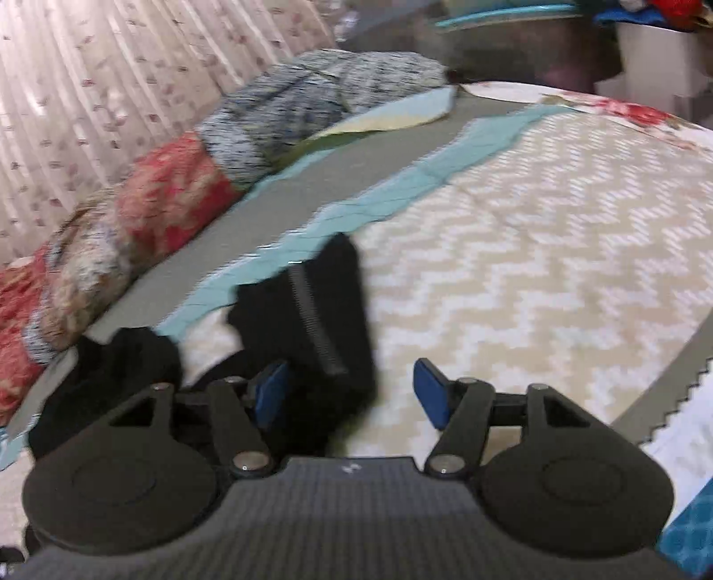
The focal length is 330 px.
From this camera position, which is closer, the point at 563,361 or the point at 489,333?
the point at 563,361

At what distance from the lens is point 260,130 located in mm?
582

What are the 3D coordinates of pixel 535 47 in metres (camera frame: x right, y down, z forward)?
(0.334, -0.427, 0.408)

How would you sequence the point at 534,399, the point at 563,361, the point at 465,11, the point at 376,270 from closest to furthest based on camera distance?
the point at 534,399 < the point at 563,361 < the point at 376,270 < the point at 465,11

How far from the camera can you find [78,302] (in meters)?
0.528

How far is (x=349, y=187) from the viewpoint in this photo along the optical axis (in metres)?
0.421

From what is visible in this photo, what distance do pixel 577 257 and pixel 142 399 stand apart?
0.235 meters

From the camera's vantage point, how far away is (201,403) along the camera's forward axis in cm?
8.1

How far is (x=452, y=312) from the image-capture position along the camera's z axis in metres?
0.201

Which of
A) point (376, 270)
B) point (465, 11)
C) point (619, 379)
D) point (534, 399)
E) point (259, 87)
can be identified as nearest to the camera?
point (534, 399)

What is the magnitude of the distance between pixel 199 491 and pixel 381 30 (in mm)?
1159

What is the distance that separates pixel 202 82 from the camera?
3.220 ft

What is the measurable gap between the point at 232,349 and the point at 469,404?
24.2cm

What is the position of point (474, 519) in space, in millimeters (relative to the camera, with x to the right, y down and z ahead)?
(20, 36, 40)

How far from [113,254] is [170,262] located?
12.8 cm

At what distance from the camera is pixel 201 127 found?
1.930ft

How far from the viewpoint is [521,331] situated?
16.7cm

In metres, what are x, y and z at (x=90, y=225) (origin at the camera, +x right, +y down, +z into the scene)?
(-0.710, -0.167, 0.702)

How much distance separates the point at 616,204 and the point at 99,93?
1.450 metres

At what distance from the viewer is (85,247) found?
0.564 meters

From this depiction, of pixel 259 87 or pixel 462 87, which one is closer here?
pixel 462 87

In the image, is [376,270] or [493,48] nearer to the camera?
[376,270]

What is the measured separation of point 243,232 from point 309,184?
126 mm
